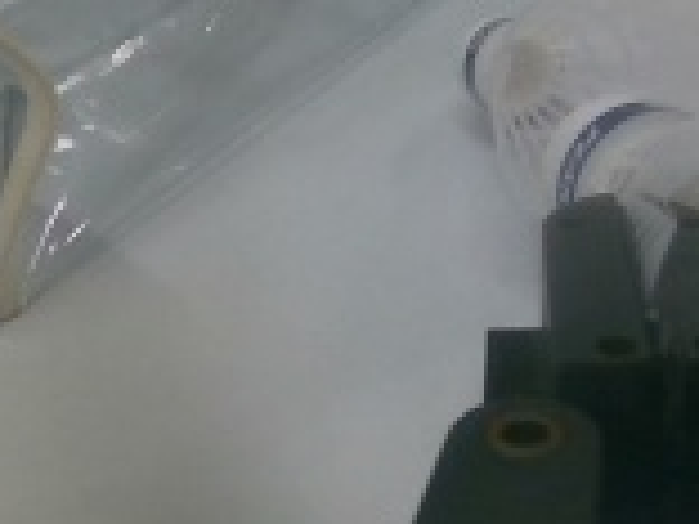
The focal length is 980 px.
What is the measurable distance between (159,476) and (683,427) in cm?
16.3

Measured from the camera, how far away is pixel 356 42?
319mm

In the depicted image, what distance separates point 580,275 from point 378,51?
226 mm

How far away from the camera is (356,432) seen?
207mm

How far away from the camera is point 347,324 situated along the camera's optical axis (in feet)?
0.755

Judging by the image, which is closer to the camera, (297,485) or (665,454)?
(665,454)

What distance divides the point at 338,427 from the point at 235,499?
0.025 m

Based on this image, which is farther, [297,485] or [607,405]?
[297,485]

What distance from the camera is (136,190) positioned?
0.303 m

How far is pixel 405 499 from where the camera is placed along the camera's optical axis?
0.191 meters

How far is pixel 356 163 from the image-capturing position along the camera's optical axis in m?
0.272

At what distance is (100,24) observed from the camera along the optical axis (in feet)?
1.303

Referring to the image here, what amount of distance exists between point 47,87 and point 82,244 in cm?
5.4

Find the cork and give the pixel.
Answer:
[607,145]

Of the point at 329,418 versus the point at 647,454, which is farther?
the point at 329,418

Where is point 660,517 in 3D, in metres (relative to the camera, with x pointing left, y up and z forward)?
(-0.025, -0.021, 0.078)

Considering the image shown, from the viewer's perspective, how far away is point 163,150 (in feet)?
1.030

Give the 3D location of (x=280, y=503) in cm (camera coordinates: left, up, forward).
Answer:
(1.3, -4.8, 20.2)
